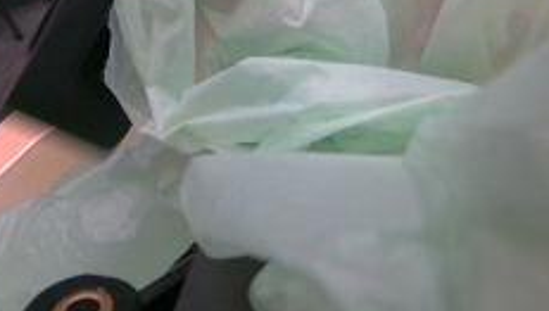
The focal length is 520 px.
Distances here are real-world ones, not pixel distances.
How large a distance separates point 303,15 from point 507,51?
4.1 cm

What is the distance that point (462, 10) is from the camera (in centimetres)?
9.6

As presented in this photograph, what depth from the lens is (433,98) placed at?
86 millimetres

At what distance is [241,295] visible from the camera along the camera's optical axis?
6.4 cm

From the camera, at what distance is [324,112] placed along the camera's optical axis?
0.086 metres

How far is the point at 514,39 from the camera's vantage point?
0.098m

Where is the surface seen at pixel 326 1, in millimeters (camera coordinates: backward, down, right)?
(-95, -29, 10)

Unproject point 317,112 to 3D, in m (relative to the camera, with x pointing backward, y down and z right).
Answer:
(-0.086, -0.007, 0.007)

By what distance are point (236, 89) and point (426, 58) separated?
0.038 meters

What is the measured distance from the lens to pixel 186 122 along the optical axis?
93 millimetres

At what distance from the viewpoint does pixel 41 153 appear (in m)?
0.463

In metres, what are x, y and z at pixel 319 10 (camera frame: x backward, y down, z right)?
(-0.095, -0.027, 0.008)

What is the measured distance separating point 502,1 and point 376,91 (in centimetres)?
3.3

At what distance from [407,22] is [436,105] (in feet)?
0.083

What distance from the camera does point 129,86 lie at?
0.313 feet

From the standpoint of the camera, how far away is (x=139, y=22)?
0.089 metres
